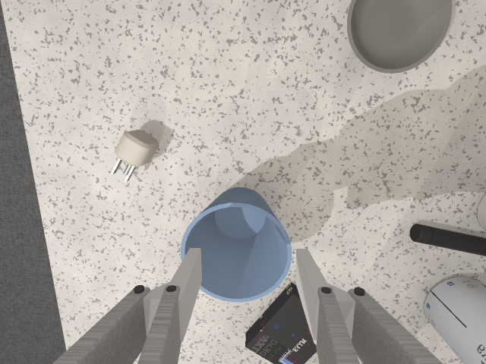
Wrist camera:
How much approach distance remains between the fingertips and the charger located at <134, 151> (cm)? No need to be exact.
The charger located at <134, 151> is 5 centimetres ahead.
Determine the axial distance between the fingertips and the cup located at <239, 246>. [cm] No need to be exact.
Approximately 8 centimetres.
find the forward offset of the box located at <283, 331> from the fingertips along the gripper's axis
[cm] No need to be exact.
Approximately 8 centimetres.
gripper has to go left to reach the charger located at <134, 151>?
yep
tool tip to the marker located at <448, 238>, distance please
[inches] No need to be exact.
That's about 8 inches.
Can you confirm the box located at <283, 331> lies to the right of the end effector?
yep
